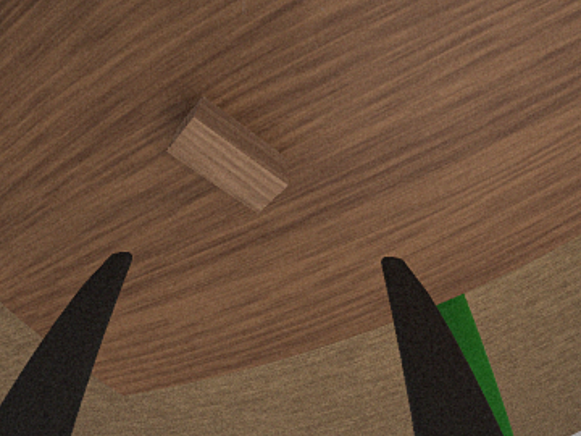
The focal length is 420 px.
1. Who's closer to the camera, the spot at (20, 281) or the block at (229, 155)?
the block at (229, 155)
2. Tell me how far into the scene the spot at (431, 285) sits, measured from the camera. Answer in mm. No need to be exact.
229 millimeters
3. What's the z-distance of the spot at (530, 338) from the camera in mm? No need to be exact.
1844 millimeters
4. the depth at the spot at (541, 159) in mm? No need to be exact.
178 millimeters
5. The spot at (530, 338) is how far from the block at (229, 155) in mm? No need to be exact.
2181 millimeters
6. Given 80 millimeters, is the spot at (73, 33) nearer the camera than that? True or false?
false
